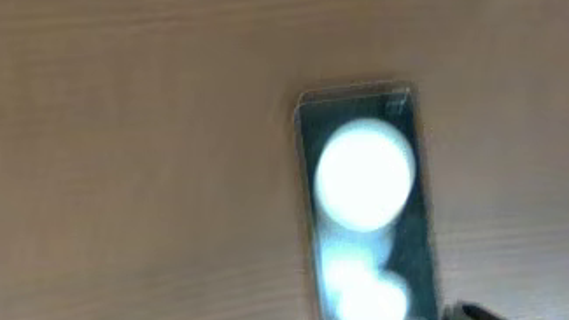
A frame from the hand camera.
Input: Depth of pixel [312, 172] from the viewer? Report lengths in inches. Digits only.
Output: 12.9
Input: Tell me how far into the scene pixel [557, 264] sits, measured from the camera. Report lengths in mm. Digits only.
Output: 374
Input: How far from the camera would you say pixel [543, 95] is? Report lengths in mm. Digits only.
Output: 372
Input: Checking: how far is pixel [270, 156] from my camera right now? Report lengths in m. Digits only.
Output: 0.325
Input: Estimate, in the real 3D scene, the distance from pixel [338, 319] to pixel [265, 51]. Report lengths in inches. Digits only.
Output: 6.1
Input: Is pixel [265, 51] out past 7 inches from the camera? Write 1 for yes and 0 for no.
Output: 1
